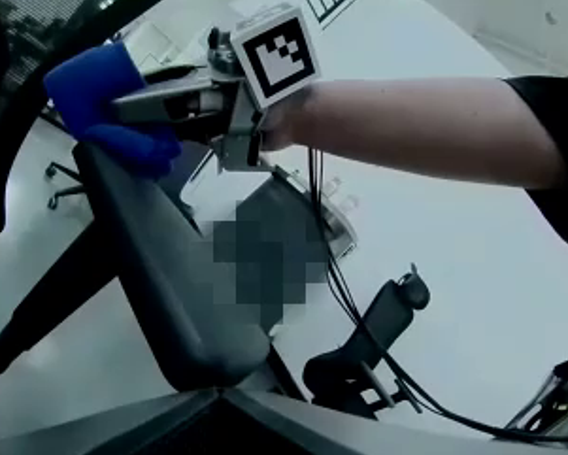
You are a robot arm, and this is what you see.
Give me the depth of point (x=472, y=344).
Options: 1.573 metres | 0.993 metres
1.573 metres

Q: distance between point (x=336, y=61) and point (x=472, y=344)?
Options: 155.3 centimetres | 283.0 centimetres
283.0 centimetres

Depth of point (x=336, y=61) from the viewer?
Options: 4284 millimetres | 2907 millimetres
2907 millimetres

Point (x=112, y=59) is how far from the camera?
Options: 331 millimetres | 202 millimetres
202 millimetres

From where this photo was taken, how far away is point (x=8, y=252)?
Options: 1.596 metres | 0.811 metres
0.811 metres

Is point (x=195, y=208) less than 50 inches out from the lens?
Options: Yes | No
No

